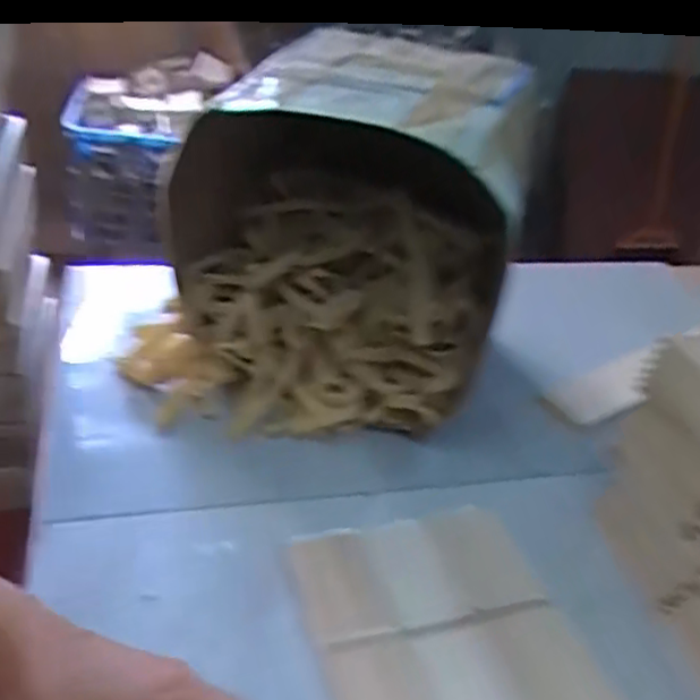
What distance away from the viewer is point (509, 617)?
1.687 feet

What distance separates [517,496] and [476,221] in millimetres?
306

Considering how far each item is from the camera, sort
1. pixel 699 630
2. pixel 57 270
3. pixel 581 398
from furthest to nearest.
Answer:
1. pixel 57 270
2. pixel 581 398
3. pixel 699 630

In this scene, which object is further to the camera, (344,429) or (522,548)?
(344,429)

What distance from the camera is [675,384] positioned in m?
0.506

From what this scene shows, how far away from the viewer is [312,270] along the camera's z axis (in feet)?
2.218

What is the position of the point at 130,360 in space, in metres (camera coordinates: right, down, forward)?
(-0.199, 0.010, 0.680)

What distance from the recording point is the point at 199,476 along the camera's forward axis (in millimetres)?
619

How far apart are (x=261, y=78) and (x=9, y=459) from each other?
514mm

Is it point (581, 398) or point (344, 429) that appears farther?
point (581, 398)

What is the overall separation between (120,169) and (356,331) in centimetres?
131.4

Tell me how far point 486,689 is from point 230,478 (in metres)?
0.257

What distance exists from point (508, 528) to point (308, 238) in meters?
0.319

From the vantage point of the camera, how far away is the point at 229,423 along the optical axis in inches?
26.20

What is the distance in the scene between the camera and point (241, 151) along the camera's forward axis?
2.182 feet

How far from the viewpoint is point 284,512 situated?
0.580 meters

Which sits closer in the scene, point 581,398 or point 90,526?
point 90,526

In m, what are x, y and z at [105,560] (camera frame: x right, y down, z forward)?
(-0.169, 0.145, 0.518)

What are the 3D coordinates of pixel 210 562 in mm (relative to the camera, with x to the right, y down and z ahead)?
(-98, 149, 525)

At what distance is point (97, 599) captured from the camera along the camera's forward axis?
0.488 meters

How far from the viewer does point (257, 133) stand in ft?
2.091

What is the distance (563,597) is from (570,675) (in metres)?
0.062

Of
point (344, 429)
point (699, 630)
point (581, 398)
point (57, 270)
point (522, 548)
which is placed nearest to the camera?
point (699, 630)
